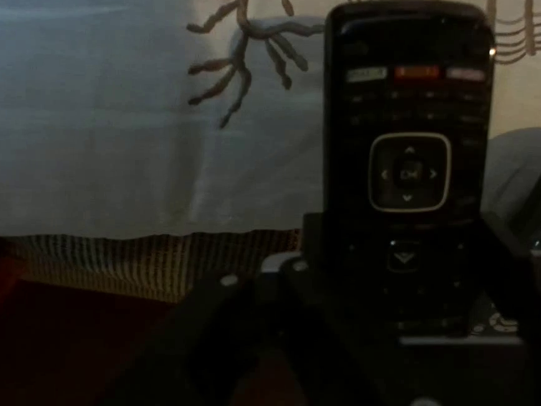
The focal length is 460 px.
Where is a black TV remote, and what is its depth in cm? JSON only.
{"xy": [409, 48], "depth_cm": 13.3}
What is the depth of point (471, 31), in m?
0.134
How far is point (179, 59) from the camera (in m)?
0.189
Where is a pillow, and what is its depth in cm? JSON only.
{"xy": [119, 111], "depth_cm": 18.6}
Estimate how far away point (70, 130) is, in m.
0.184
